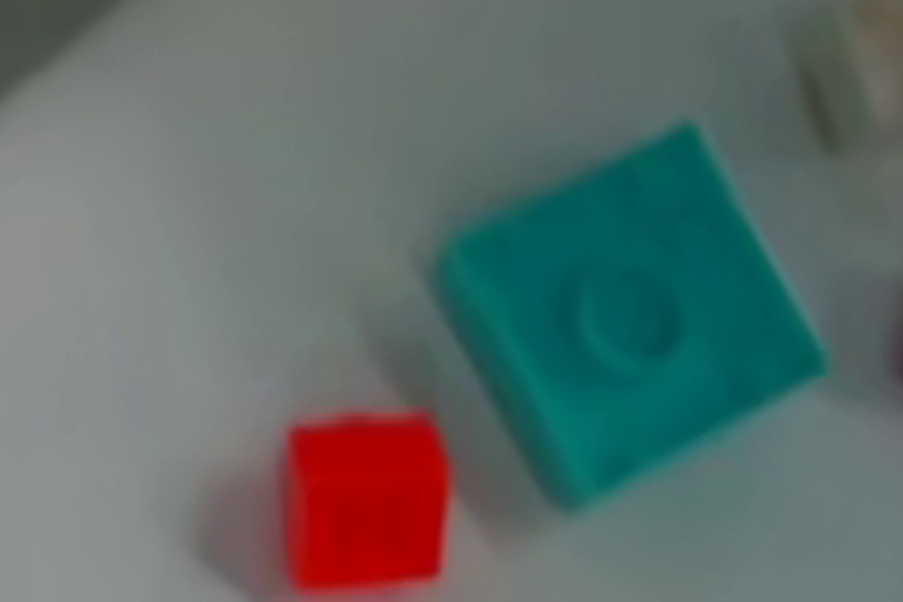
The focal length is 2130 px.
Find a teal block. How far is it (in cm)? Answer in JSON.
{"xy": [621, 309], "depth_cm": 23.0}
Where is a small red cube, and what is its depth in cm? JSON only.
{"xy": [362, 498], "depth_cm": 21.7}
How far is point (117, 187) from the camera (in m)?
0.231
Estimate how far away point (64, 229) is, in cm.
22.9
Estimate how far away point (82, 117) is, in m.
0.231
